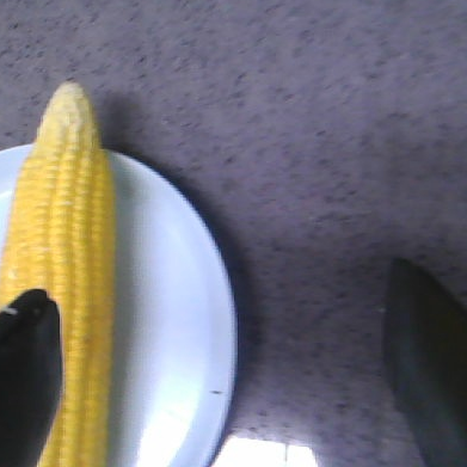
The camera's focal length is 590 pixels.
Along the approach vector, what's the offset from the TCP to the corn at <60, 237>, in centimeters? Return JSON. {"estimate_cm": 10.4}
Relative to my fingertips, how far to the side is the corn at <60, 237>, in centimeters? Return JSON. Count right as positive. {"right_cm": -6.3}
